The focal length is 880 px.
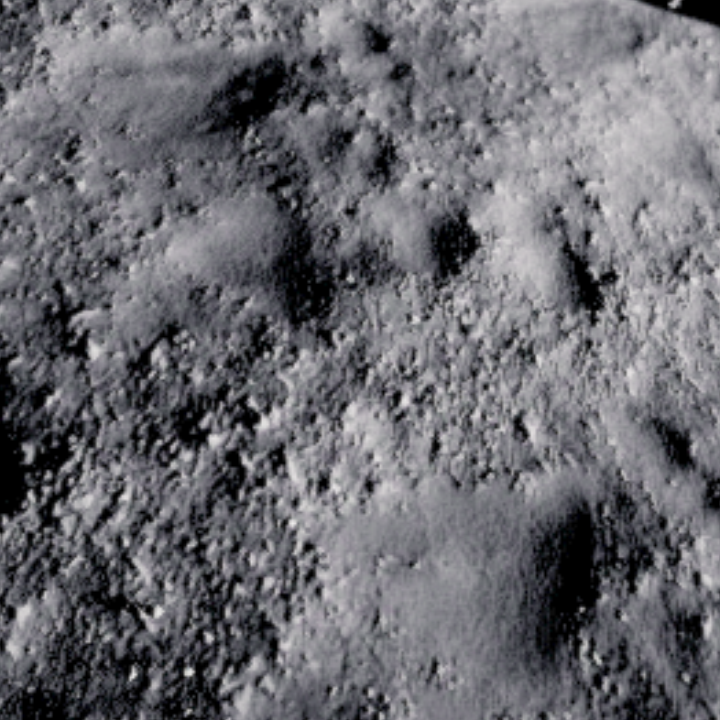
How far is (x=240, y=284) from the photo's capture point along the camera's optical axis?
5.56 metres

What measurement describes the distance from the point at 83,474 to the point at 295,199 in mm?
2515

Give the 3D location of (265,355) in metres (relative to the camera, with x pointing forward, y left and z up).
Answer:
(5.27, 0.56, 0.02)

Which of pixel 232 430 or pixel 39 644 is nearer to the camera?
pixel 39 644

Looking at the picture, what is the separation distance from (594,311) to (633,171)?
1.76 meters

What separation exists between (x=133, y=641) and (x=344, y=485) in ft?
4.58

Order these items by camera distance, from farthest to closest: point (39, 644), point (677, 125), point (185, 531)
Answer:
point (677, 125)
point (185, 531)
point (39, 644)

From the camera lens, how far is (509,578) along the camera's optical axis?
189 inches

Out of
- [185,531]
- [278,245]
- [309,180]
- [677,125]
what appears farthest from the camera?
[677,125]

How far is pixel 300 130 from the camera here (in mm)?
6585

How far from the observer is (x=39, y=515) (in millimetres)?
4382

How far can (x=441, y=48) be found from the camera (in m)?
7.68

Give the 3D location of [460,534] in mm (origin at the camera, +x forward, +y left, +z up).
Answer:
(4900, -565, -981)

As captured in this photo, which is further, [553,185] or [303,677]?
[553,185]

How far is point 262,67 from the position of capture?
6.93 metres

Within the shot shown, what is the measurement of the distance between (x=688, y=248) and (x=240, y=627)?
484 centimetres

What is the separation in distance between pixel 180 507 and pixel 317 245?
7.01 ft

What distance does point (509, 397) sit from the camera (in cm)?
563

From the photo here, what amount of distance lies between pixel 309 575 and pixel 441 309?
213 centimetres

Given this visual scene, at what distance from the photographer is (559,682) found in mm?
4451

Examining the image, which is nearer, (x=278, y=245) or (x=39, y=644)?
(x=39, y=644)

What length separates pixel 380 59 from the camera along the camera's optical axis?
24.2ft

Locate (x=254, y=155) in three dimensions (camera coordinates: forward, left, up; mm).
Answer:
(6305, 749, 1453)
